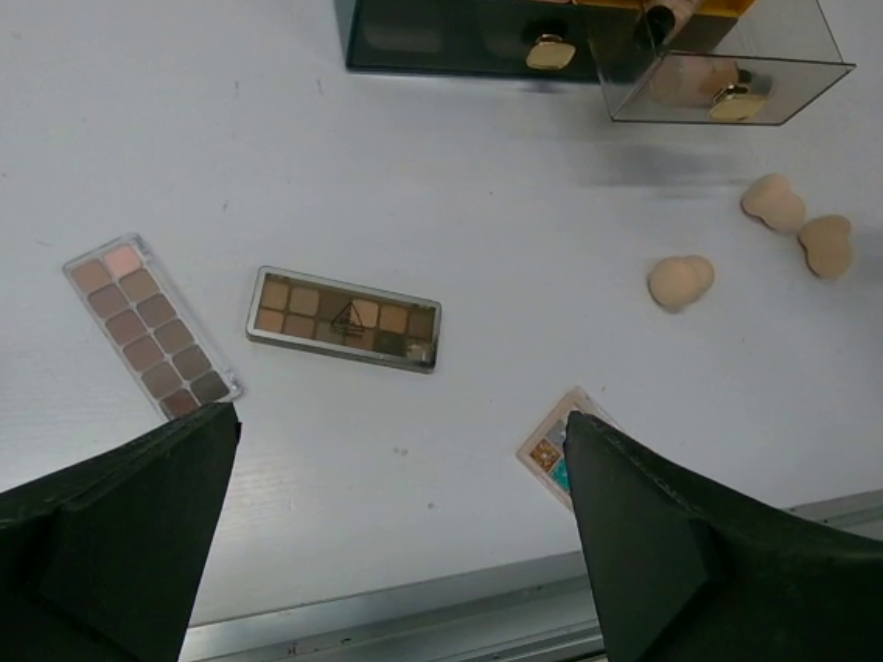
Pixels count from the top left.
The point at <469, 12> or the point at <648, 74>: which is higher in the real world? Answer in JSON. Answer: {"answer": "point at <648, 74>"}
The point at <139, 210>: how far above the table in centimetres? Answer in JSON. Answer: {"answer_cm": 0.0}
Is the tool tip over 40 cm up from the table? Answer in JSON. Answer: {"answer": false}
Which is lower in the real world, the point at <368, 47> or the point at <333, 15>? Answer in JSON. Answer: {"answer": "point at <333, 15>"}
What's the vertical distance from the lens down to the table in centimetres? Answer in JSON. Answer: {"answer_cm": 39.6}
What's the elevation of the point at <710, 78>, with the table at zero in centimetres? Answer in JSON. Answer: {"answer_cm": 12.6}
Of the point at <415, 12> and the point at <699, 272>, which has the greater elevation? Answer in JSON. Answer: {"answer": "point at <415, 12>"}
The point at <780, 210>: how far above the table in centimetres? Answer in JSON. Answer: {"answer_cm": 2.3}
